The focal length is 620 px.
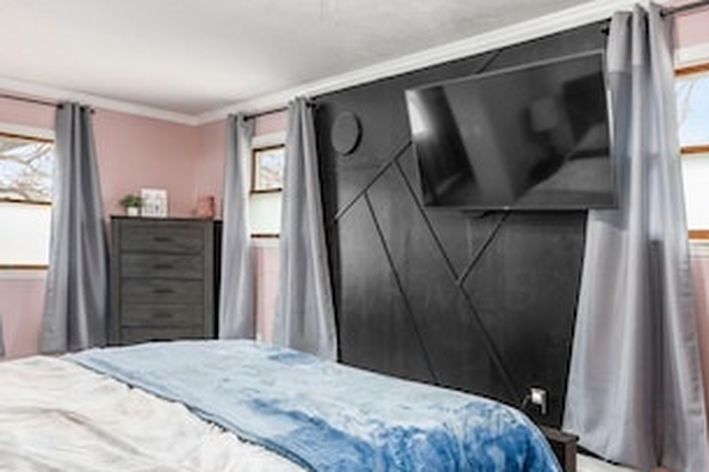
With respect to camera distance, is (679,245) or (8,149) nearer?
(679,245)

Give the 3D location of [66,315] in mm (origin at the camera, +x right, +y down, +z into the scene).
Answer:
(-2266, 651, 5016)

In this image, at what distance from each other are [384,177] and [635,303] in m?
1.97

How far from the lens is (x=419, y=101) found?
3.66 m

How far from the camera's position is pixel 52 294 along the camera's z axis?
195 inches

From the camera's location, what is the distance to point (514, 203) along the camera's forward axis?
3.34 metres

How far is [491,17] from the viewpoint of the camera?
11.4 feet

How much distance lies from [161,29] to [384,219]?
5.82 ft

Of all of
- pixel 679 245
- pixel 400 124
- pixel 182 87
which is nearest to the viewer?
pixel 679 245

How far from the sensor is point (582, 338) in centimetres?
305

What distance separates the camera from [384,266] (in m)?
4.26

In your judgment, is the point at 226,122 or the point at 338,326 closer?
the point at 338,326

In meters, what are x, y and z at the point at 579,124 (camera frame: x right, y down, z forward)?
(1.11, -0.53, 3.01)

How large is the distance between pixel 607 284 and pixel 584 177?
54 centimetres

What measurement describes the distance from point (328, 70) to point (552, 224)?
2052 mm

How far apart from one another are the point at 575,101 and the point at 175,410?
228 cm

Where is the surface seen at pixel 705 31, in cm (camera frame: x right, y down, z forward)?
(164, -94, 288)

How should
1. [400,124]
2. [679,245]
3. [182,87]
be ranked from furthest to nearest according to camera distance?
1. [182,87]
2. [400,124]
3. [679,245]

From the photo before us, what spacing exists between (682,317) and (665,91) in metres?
1.05

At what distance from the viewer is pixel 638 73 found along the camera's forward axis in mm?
2923

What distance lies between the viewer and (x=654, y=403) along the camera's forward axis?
282cm

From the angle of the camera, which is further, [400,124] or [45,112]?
[45,112]

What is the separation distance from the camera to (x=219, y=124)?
5.87 metres
